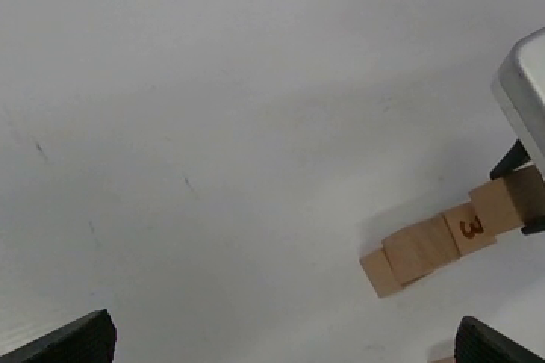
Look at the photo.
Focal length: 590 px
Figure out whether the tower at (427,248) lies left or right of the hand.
Right
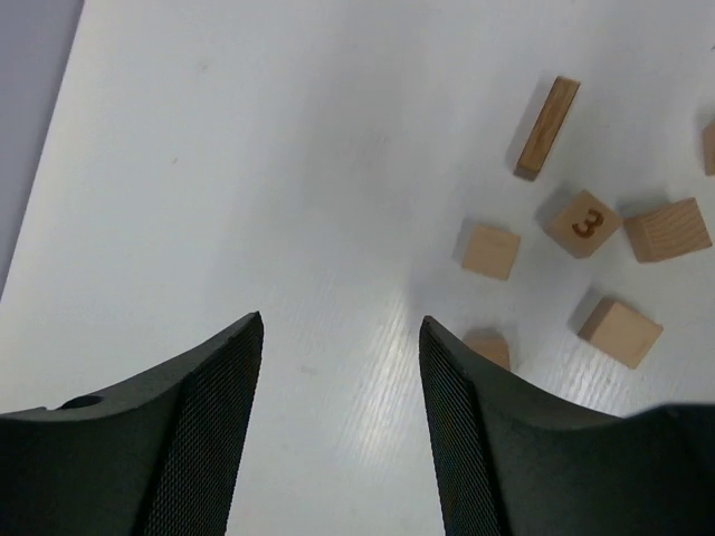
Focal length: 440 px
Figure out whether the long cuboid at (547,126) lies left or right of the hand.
Right
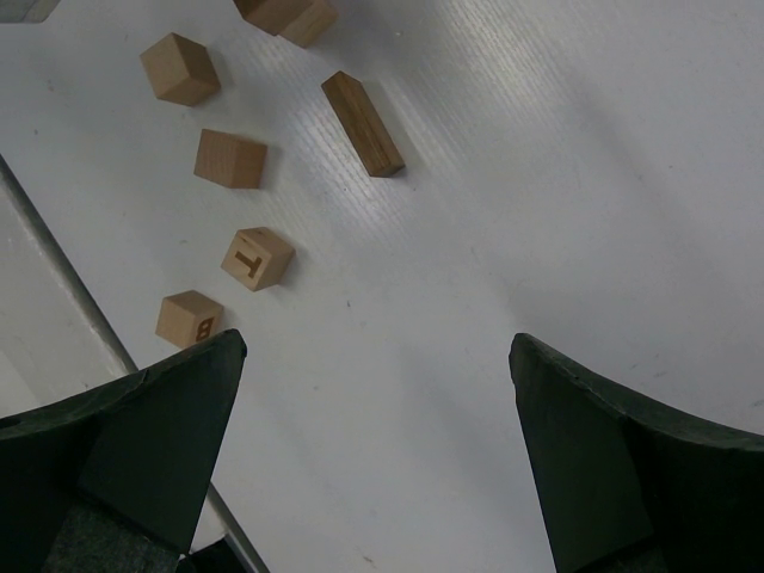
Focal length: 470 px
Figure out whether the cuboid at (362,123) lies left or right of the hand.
Left
